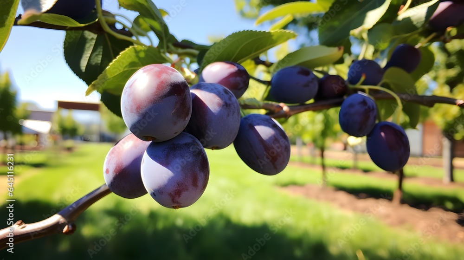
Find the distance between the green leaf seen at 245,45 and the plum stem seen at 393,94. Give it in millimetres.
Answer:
roughly 156 millimetres
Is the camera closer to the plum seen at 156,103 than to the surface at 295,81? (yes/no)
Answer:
Yes.
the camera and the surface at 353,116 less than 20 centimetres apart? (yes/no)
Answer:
No.
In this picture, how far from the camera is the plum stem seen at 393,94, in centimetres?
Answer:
Estimated at 34.3 centimetres.
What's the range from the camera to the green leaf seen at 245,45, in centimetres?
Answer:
It's about 28.8 centimetres away.
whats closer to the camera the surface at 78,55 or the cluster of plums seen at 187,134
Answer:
The cluster of plums seen at 187,134, it seems.
